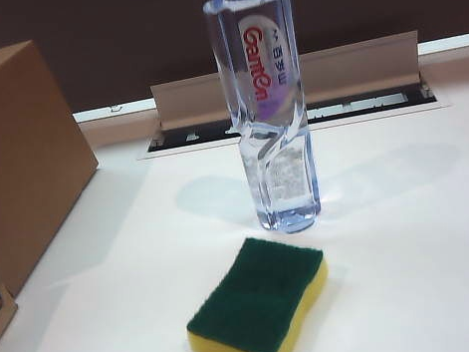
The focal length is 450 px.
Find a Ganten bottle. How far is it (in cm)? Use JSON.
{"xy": [267, 106], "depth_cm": 34.1}
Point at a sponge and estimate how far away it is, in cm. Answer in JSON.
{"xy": [257, 307], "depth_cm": 32.5}
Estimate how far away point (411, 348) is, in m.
0.302
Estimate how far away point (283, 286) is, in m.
0.339
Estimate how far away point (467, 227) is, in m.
0.375
